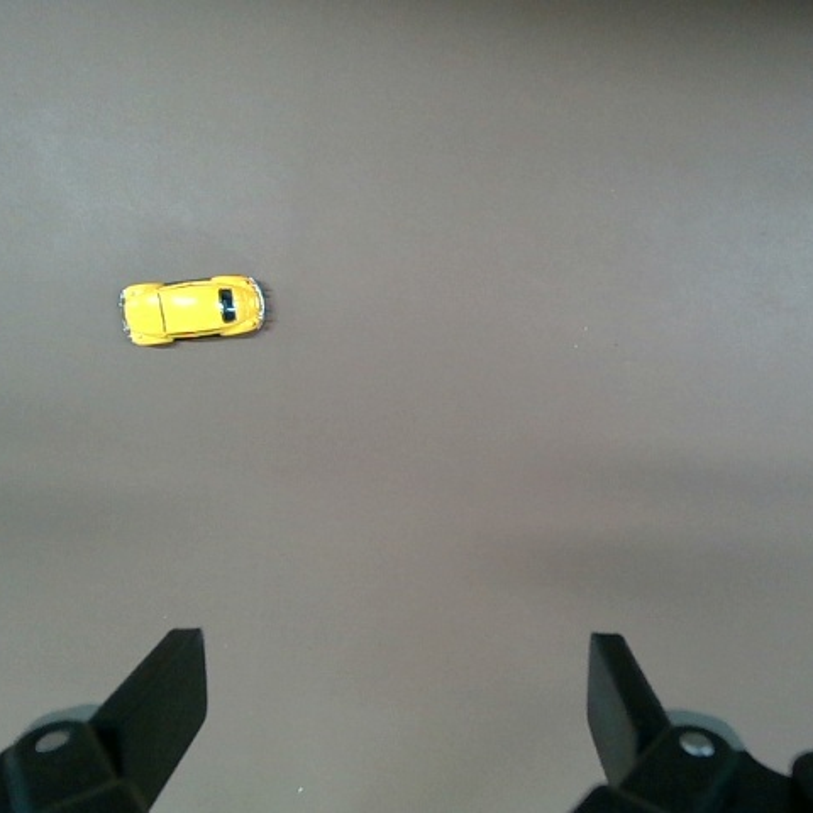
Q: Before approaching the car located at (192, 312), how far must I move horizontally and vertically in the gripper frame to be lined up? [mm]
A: left: 175 mm; up: 94 mm
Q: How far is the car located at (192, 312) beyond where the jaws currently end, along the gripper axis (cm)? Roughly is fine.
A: 34 cm
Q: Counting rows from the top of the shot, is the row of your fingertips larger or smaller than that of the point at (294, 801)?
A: smaller
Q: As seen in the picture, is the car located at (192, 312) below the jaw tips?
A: no
